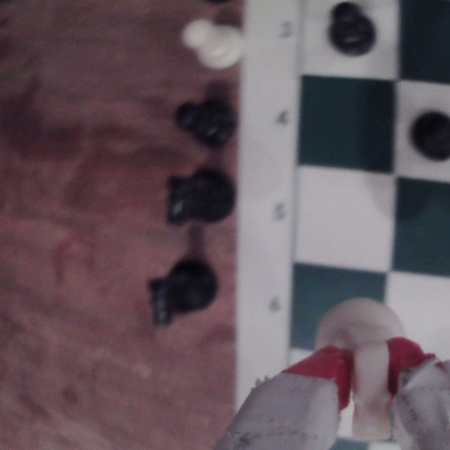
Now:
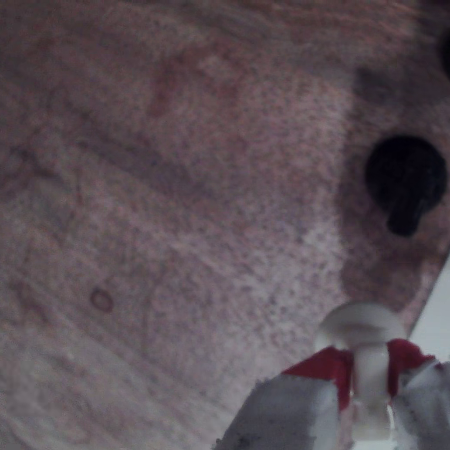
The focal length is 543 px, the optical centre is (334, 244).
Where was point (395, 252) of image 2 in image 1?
[205, 332]
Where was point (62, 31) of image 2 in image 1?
out of view
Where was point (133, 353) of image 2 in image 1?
[96, 424]
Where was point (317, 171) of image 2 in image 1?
[147, 296]
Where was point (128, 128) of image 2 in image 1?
[50, 294]
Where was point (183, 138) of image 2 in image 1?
[77, 293]
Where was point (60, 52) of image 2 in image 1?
[3, 255]
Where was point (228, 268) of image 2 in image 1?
[126, 362]
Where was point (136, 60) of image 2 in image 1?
[41, 253]
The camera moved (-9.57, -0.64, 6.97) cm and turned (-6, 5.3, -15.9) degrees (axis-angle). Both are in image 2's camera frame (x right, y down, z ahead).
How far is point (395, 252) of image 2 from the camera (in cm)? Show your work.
Match in image 1: (205, 332)
Lens distortion: too large to triangulate
Depth by eye ≈ 14.6 cm
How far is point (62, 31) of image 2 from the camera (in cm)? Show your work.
Match in image 1: out of view, so can't triangulate
Depth by eye ≈ 13.4 cm
